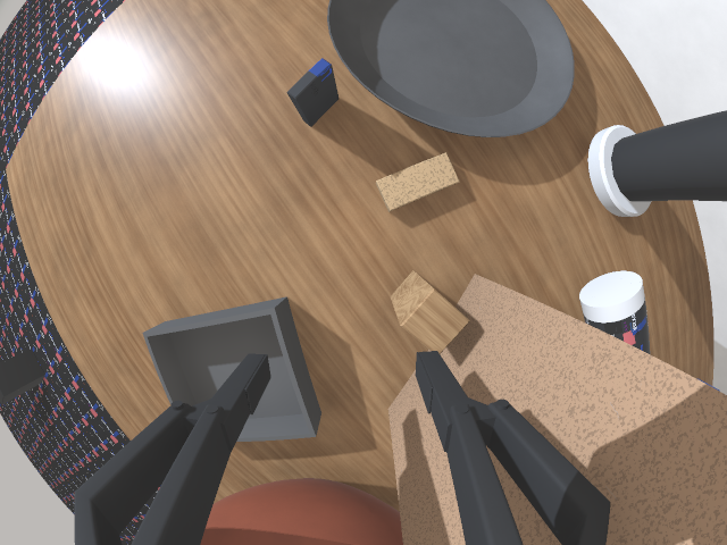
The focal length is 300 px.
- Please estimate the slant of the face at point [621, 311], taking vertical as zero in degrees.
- 61 degrees.
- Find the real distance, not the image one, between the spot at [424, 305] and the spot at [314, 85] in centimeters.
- 15.0 centimetres.
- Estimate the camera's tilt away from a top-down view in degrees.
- 8 degrees.
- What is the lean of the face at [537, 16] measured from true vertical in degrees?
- 45 degrees.
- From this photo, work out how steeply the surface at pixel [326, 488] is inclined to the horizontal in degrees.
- 56 degrees.
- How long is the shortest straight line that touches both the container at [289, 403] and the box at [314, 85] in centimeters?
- 13.5 centimetres.
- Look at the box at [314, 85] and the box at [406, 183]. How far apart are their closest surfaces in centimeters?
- 6.8 centimetres.
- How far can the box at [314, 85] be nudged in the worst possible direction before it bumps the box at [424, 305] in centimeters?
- 13.8 centimetres.
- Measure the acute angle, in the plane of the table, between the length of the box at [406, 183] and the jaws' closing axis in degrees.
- 23 degrees.
